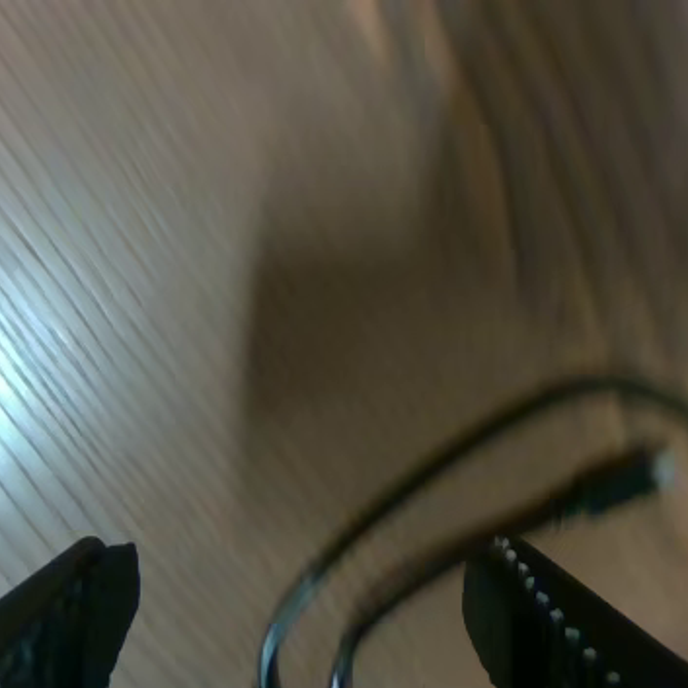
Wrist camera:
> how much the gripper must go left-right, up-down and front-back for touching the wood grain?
left 0.040 m, then up 0.027 m, then forward 0.070 m
